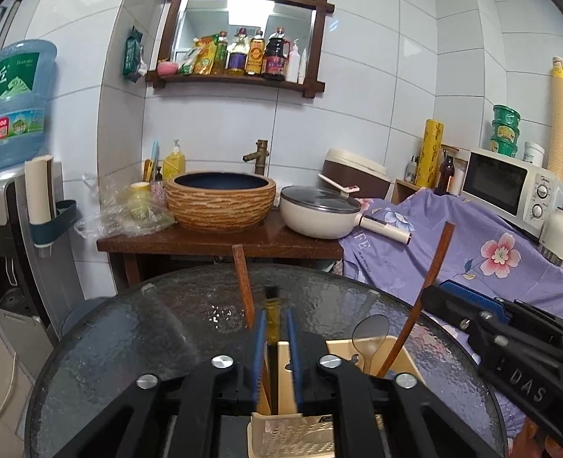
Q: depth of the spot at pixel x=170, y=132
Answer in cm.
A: 95.8 centimetres
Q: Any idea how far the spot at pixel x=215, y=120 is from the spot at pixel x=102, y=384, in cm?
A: 102.7 centimetres
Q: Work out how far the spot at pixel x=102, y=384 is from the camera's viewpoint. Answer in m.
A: 0.227 metres
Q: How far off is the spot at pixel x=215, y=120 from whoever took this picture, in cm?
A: 98.3 centimetres
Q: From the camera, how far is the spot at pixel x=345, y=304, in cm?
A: 50.4 centimetres
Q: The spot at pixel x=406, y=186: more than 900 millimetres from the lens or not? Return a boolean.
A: true
